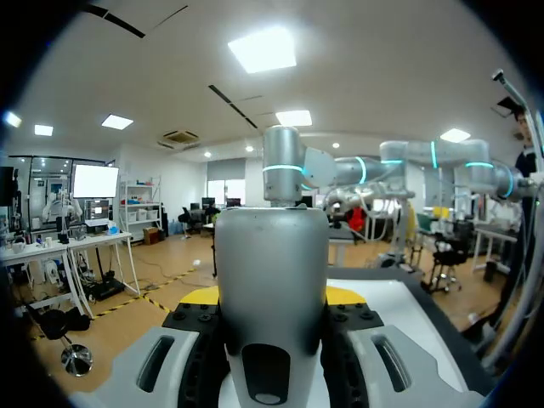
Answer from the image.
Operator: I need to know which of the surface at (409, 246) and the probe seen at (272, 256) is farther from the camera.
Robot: the surface at (409, 246)
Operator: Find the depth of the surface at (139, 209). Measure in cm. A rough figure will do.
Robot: 354 cm
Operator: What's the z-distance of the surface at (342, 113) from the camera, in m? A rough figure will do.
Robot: 2.70 m
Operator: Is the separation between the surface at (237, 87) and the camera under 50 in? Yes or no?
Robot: no
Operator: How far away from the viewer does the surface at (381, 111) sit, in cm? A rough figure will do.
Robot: 236 cm
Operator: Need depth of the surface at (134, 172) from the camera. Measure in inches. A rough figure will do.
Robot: 138 in
